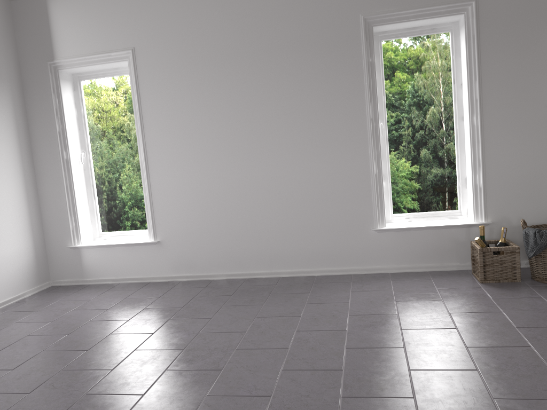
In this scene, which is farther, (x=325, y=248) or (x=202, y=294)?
(x=325, y=248)

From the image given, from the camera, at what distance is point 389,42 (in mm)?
3970

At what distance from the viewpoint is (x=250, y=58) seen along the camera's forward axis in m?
3.93

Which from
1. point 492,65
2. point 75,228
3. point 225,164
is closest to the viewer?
point 492,65

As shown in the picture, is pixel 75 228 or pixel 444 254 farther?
pixel 75 228

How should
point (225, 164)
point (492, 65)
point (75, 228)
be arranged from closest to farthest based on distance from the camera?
1. point (492, 65)
2. point (225, 164)
3. point (75, 228)

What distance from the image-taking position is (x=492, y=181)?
3697 mm

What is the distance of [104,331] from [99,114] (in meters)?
2.28

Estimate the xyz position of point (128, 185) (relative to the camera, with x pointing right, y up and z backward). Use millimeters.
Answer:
(-1400, 188, -4572)

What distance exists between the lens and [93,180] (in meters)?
4.61

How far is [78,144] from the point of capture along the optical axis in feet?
14.9

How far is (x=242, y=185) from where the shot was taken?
13.4ft

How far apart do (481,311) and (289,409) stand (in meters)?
1.51

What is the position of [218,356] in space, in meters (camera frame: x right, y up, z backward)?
(-0.30, -0.82, -2.56)

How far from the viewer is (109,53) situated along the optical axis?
4144 millimetres

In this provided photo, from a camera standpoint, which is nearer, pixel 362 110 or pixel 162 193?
pixel 362 110

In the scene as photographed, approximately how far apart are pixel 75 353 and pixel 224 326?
0.89 m

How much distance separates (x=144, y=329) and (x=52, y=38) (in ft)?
9.23

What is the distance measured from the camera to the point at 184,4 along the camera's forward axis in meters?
3.98

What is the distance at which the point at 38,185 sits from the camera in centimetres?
445

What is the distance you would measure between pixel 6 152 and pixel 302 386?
11.1 ft

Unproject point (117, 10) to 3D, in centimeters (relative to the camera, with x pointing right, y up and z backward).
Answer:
(-135, 168, -410)

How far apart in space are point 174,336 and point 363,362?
120 cm
